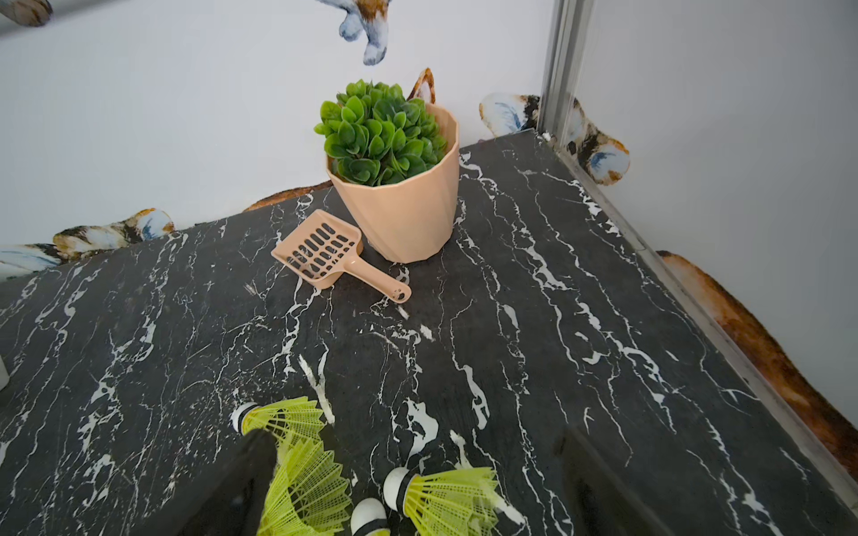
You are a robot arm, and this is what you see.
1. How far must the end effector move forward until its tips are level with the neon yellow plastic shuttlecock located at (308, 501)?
7.7 cm.
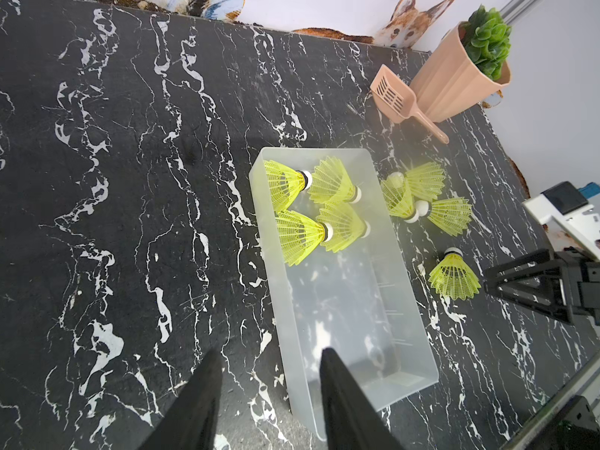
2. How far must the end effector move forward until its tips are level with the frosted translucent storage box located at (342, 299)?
19.7 cm.
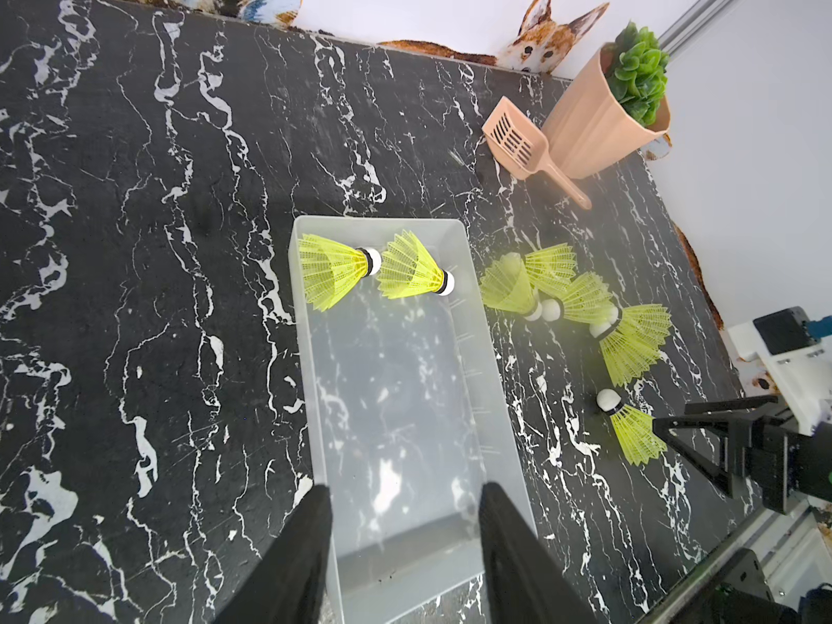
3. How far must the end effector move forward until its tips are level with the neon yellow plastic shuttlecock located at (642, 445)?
22.7 cm.
